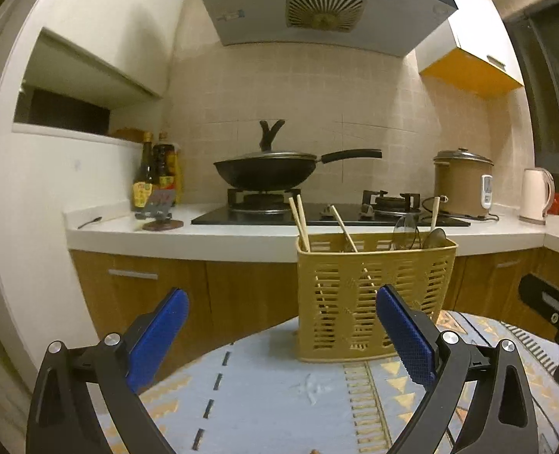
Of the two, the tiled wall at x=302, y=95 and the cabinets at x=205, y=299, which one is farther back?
tiled wall
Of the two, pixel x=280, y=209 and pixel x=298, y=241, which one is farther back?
pixel x=280, y=209
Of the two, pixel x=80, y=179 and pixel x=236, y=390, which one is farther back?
pixel x=80, y=179
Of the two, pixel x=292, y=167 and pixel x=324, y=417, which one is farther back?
pixel x=292, y=167
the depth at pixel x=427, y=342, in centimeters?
6
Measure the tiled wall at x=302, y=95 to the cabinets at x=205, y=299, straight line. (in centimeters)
89
